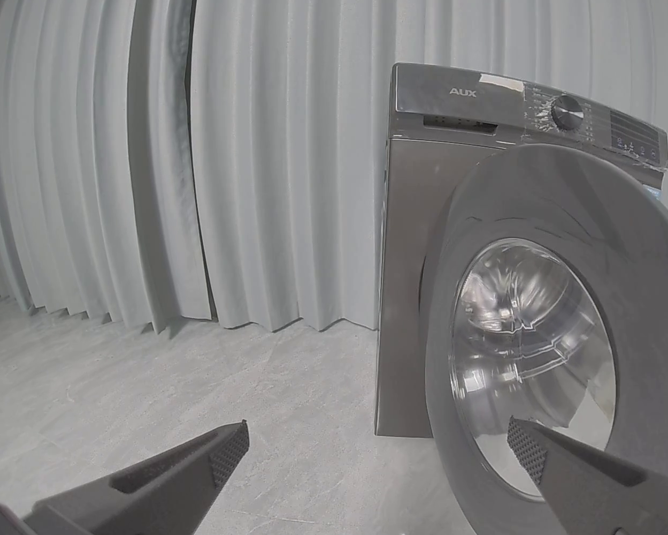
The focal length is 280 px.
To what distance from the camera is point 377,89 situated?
2.685ft

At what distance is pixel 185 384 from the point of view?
2.874 ft

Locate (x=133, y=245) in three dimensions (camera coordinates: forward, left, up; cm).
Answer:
(99.5, 79.4, 9.5)

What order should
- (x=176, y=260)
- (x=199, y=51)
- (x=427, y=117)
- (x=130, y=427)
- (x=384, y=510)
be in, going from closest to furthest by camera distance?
(x=427, y=117), (x=384, y=510), (x=130, y=427), (x=199, y=51), (x=176, y=260)

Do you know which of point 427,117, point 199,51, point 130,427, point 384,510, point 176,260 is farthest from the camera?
point 176,260

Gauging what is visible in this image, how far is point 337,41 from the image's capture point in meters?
0.832

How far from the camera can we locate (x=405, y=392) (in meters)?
0.579

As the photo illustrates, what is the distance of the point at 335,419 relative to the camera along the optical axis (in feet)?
2.417

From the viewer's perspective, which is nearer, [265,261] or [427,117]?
[427,117]

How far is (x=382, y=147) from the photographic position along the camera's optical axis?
876 millimetres

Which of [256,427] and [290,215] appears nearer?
[256,427]

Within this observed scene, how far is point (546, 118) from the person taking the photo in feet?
1.125

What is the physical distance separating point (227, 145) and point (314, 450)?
1.035m

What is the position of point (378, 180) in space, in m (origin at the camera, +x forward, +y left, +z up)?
(0.915, -0.147, 0.294)

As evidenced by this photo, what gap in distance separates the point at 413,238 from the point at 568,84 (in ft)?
3.301

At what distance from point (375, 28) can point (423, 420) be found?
1172 mm

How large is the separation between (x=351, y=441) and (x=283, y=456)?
0.599ft

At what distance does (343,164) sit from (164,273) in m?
0.876

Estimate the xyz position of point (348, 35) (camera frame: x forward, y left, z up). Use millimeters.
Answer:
(806, -25, 802)

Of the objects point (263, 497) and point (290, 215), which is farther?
point (290, 215)

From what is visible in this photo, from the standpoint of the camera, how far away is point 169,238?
109.2 cm

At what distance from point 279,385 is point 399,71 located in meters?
0.902

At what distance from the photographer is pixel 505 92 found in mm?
349
